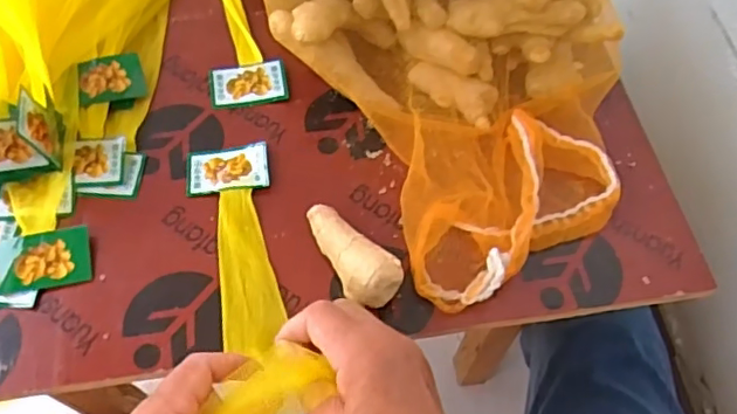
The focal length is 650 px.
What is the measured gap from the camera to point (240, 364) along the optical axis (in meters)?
0.367

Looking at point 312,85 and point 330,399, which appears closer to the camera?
point 330,399

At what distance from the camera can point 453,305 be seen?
1.428 feet

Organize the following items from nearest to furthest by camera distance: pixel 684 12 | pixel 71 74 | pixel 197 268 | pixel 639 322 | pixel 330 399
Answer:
pixel 330 399 → pixel 197 268 → pixel 71 74 → pixel 639 322 → pixel 684 12

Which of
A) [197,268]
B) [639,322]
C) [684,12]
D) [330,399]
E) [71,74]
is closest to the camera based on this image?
[330,399]

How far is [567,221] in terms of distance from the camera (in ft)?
1.540

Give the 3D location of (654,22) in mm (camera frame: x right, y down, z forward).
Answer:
(338, -218, 770)

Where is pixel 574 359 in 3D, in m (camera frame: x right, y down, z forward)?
(0.176, 0.130, 0.556)

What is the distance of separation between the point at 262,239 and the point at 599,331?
30.1 cm

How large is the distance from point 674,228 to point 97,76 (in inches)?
17.82

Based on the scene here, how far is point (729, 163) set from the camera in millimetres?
685

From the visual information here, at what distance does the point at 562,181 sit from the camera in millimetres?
492

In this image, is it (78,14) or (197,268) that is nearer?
(197,268)

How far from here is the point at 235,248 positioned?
0.452 meters

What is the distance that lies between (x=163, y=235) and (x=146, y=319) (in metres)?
0.063

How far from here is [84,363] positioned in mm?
409

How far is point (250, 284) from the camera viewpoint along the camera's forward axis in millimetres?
439

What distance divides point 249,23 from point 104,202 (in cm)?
19.9

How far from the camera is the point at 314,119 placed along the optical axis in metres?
0.515

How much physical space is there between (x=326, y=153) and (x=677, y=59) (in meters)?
0.470

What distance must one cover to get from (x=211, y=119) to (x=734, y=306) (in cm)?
58.3

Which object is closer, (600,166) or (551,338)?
(600,166)

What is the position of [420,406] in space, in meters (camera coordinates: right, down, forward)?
(0.028, 0.107, 0.348)
